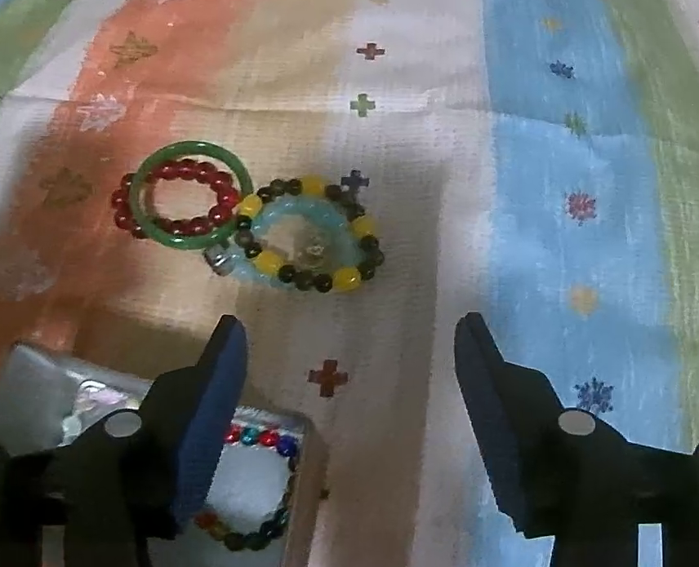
The camera's distance to the point at 356,495 comes out to 8.7 in.
The depth of the point at 414,352 minus the depth of the point at 15,374 comes out to 2.2 in.
The camera is separated from the point at 665,128 by 11.7 in.
The segment joining the point at 15,374 and the point at 51,247 has a length of 4.2 in.
